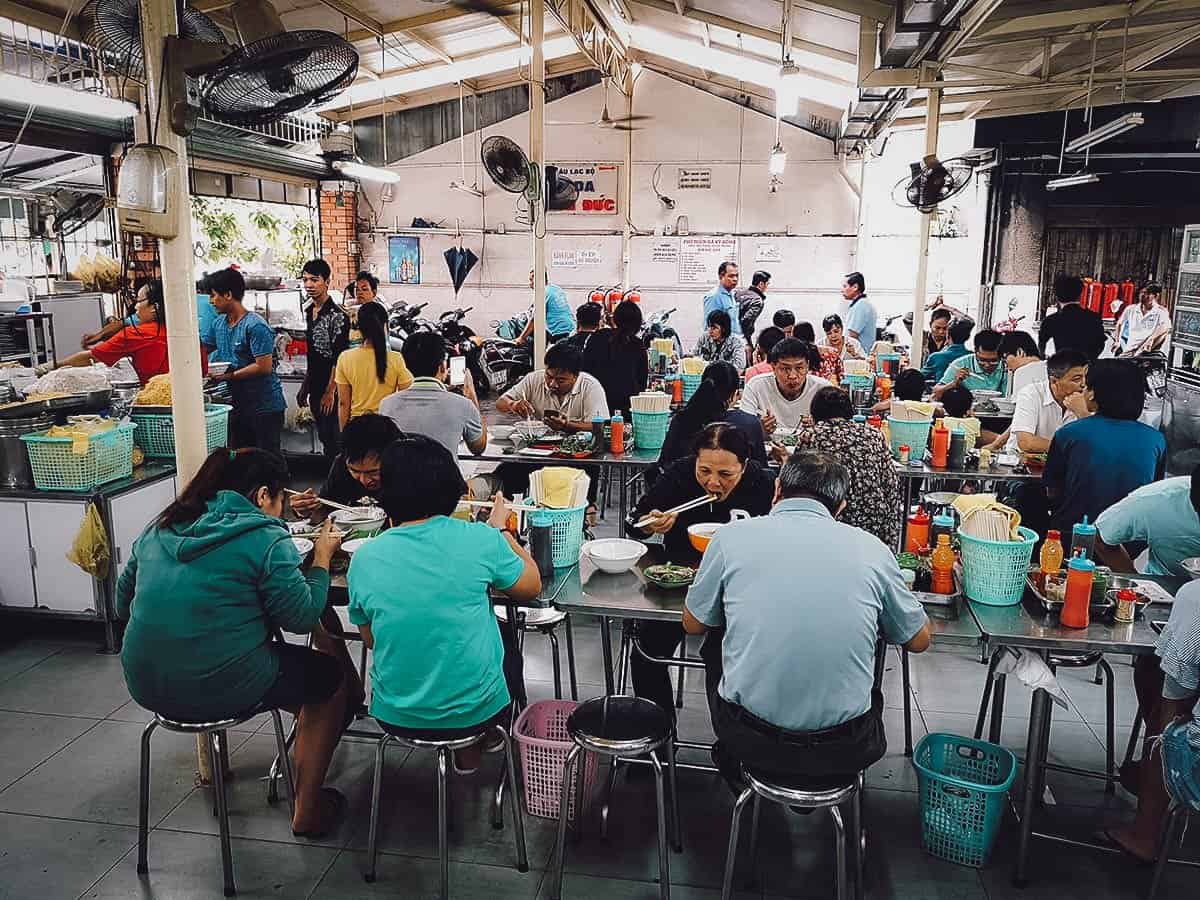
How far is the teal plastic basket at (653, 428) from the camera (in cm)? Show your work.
Edges: (650, 412), (650, 450)
Physical span ≈ 22.3 cm
Span in pixels = 450 − 412 = 38 px
Focal length ≈ 920 px
Distance from the camera = focal length × physical span / span in pixels = 920 × 22.3 / 38 = 539.9 cm
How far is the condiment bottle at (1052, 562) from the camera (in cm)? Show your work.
Edges: (1049, 530), (1047, 586)
Physical span ≈ 17.6 cm
Span in pixels = √((1049 − 1047)² + (586 − 530)²) = 56 px
Distance from the camera = focal length × physical span / span in pixels = 920 × 17.6 / 56 = 289.1 cm
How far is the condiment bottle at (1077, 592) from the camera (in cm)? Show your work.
Edges: (1082, 557), (1073, 629)
Physical span ≈ 21.0 cm
Span in pixels = √((1082 − 1073)² + (629 − 557)²) = 73 px
Distance from the camera = focal length × physical span / span in pixels = 920 × 21.0 / 73 = 264.7 cm
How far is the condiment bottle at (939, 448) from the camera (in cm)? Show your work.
Edges: (942, 421), (938, 470)
Physical span ≈ 25.9 cm
Span in pixels = √((942 − 938)² + (470 − 421)²) = 49 px
Distance from the camera = focal length × physical span / span in pixels = 920 × 25.9 / 49 = 486.3 cm
